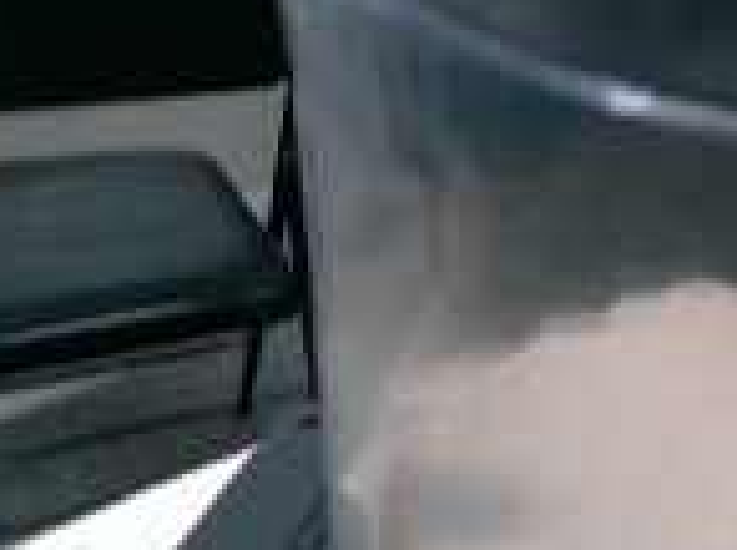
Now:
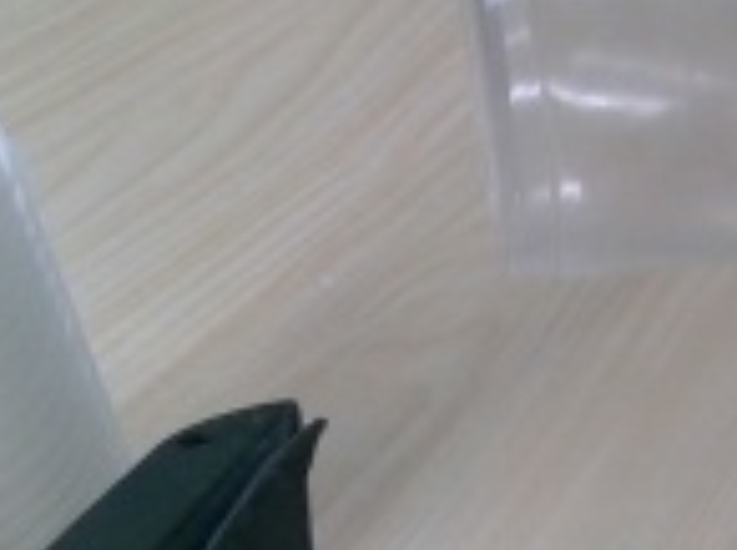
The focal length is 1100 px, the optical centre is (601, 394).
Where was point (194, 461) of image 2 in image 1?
on the gripper
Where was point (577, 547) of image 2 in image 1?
out of view
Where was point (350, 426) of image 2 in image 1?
out of view
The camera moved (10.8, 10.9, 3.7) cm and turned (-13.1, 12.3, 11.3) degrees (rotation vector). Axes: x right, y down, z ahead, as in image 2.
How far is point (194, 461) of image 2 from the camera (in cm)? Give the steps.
Match in image 1: it moves with the camera, so can't triangulate
Estimated depth ≈ 8.6 cm
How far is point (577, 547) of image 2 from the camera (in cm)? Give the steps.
Match in image 1: out of view, so can't triangulate
Estimated depth ≈ 23.7 cm
